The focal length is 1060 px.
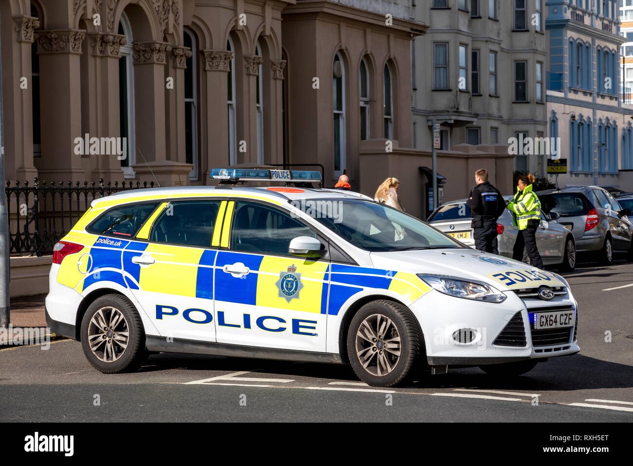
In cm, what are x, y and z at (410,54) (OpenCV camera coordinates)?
(296, -562, 3338)

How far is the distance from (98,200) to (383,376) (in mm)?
3543

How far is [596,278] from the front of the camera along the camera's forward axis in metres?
19.3

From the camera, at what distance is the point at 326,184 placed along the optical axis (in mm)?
28266

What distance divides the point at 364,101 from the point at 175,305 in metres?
22.4

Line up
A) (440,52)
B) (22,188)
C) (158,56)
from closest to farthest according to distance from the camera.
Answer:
(22,188), (158,56), (440,52)

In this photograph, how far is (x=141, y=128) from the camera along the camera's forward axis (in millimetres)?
21688

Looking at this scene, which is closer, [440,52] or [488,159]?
[488,159]

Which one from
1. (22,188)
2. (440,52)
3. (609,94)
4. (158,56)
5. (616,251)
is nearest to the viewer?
(22,188)

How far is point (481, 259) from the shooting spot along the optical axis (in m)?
8.85

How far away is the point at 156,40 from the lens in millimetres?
21609

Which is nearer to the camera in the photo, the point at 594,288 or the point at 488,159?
the point at 594,288

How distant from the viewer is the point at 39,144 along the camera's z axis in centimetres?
1978

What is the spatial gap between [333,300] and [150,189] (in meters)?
2.41

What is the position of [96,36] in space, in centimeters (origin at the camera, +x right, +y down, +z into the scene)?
(-414, -370, 1988)

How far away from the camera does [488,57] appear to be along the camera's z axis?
4406cm

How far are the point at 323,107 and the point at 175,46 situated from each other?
6575 millimetres

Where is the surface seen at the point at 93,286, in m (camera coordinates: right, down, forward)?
(-2.05, 0.49, 9.74)

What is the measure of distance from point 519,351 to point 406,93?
25044 mm

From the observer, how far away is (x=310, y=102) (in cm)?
2786

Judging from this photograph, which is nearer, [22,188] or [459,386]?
[459,386]

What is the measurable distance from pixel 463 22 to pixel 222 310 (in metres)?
35.1

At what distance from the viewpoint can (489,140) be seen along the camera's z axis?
44406 millimetres
